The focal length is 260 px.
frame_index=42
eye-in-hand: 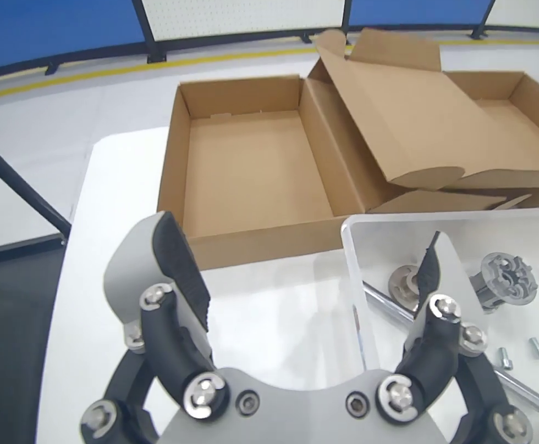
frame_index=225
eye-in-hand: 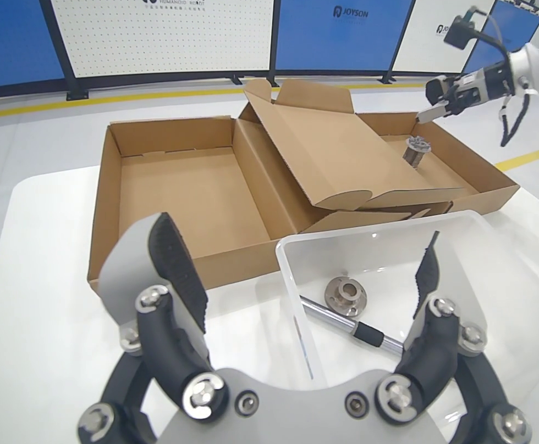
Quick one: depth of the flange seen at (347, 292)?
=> About 34cm
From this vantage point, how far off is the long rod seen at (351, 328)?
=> About 32cm
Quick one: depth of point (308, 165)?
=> About 37cm
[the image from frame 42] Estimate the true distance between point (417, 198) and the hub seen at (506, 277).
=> About 12cm
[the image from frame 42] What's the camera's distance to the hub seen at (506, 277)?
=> About 24cm
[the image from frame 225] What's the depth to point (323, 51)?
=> About 209cm
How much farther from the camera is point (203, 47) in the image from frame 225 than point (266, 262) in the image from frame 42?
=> 145cm
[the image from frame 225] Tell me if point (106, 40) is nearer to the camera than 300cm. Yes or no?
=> Yes
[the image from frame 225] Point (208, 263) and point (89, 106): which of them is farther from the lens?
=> Point (89, 106)
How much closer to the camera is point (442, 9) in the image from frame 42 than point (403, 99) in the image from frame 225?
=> 60cm
